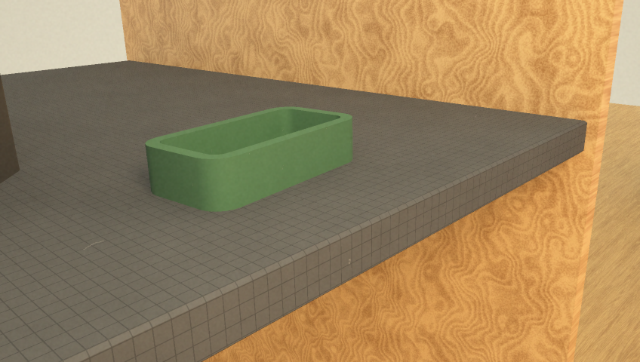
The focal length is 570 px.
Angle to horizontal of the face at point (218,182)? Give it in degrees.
90°.
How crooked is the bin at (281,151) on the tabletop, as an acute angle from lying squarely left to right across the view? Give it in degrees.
51°.
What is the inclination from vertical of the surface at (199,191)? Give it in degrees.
0°.
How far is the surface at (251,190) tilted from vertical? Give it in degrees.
0°.
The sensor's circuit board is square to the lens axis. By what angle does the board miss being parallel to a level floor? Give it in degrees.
71°.
